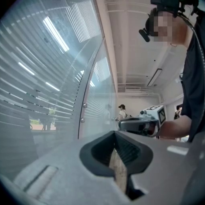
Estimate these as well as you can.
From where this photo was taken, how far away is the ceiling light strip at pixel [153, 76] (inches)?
78
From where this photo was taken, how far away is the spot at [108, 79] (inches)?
52
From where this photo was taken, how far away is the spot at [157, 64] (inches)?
69
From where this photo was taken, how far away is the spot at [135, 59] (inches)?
84
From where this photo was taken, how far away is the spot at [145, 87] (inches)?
141
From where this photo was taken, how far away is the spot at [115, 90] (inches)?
112
